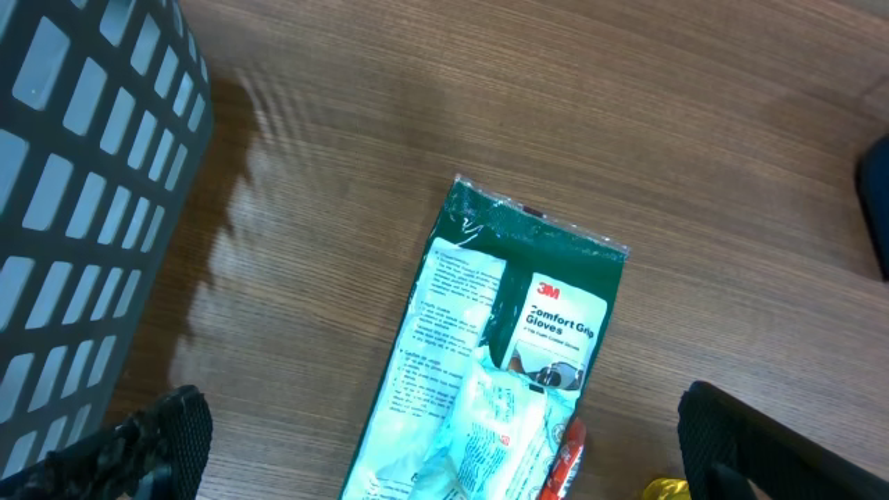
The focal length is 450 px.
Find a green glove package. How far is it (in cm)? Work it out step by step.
Position in the image: (517, 279)
Edge pixels: (398, 336), (578, 397)
Size in the image = sqrt((578 - 398)^2 + (397 - 336)^2) = 190 px
Real size ≈ 12.5 cm
Distance = focal length * real size / size in the image = 450 * 12.5 / 190 = 29.6 cm
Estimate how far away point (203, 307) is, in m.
0.290
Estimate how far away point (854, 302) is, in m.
0.353
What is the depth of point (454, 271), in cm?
30.0
